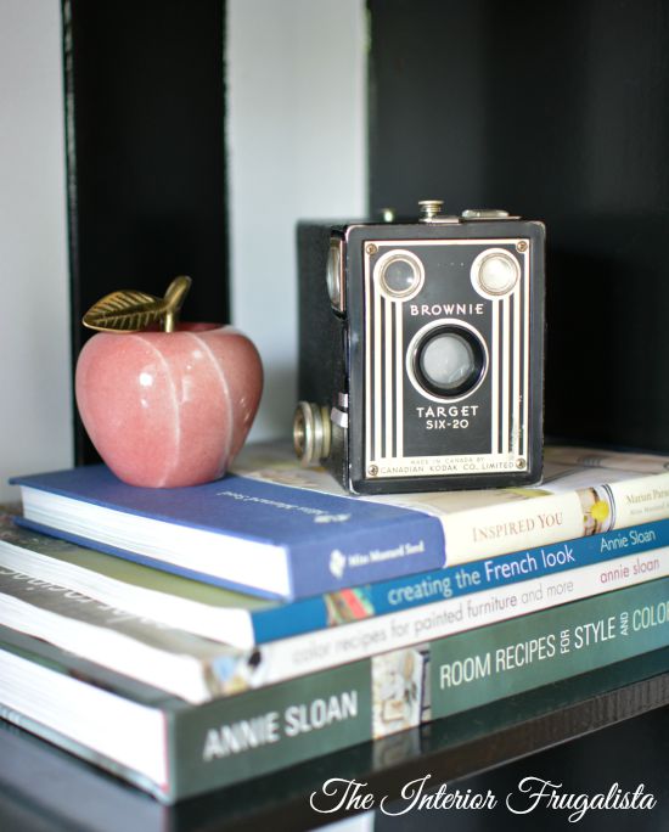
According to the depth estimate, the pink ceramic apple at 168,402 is 79.8 cm from the camera.
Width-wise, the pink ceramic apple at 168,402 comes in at 7.9 cm.
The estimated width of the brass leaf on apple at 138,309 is 1.8 cm.
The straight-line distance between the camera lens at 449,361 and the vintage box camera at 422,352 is 1.4 cm.
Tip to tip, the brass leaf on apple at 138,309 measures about 4.7 cm.
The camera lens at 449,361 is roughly 3.1 cm across.
